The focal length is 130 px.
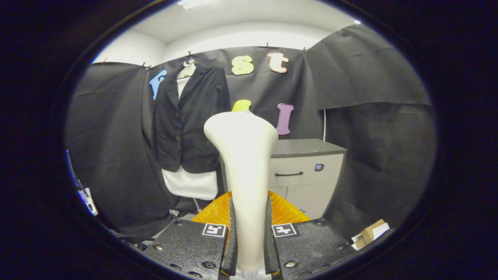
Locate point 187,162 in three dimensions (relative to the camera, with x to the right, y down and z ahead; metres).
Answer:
(-0.306, 0.110, 0.533)

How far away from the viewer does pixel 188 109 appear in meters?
0.52

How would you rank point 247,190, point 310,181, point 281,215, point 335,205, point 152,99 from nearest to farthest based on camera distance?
1. point 281,215
2. point 247,190
3. point 310,181
4. point 335,205
5. point 152,99

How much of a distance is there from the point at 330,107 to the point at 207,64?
1160mm

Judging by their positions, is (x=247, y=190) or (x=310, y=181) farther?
(x=310, y=181)

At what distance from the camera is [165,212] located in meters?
1.01

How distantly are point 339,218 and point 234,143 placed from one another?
50.52 inches

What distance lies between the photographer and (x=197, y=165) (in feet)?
1.75

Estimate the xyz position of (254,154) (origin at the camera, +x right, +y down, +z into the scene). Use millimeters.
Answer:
(2, 15, 129)

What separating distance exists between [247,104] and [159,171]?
3.952ft

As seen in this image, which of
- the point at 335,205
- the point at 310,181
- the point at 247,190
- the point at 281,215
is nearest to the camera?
the point at 281,215

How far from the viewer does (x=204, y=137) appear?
533 mm

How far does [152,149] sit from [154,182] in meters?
0.83

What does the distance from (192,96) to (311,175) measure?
2.253ft

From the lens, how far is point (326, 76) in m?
0.72

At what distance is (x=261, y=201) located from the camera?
0.11m

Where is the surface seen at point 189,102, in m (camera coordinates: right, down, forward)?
(-0.301, -0.213, 0.519)

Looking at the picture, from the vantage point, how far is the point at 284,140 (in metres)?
0.74

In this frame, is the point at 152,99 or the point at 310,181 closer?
the point at 310,181

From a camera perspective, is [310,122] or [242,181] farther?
[310,122]

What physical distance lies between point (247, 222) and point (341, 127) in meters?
1.01

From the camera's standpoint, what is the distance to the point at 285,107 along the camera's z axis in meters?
1.02

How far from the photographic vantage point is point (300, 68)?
0.92 m
